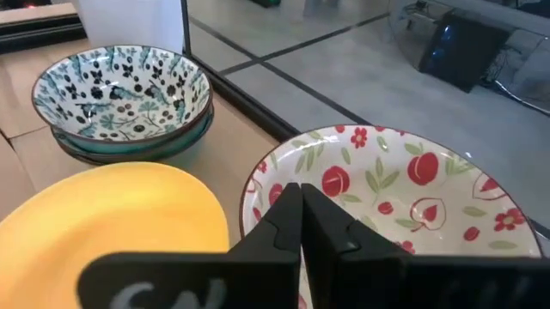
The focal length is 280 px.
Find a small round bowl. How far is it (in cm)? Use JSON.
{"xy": [123, 94], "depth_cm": 32.8}
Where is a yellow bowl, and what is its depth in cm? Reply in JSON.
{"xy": [138, 206], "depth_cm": 20.4}
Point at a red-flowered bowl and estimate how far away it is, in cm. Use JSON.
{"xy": [400, 181], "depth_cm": 17.4}
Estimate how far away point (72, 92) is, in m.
0.275
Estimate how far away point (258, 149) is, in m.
0.327
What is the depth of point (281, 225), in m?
0.071
